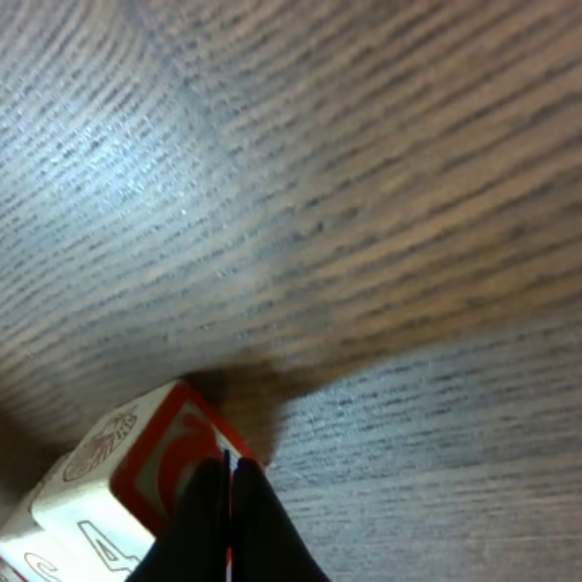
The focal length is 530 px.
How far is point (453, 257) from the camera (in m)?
0.07
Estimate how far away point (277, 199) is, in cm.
8.1
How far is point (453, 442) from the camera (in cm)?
9.1
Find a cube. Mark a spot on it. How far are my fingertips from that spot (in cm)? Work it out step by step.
Where the fingertips would meet: at (228, 482), depth: about 9.5 cm
Cube: at (107, 498), depth: about 8.7 cm
Forward = object depth - fingertip depth = 8.7 - 9.5 = -0.8 cm
Right of the fingertips: about -2.0 cm
Down from the fingertips: about 0.0 cm
Straight-line distance = sqrt(forward^2 + right^2 + down^2) = sqrt((-0.8)^2 + (-2.0)^2 + 0.0^2) = 2.2 cm
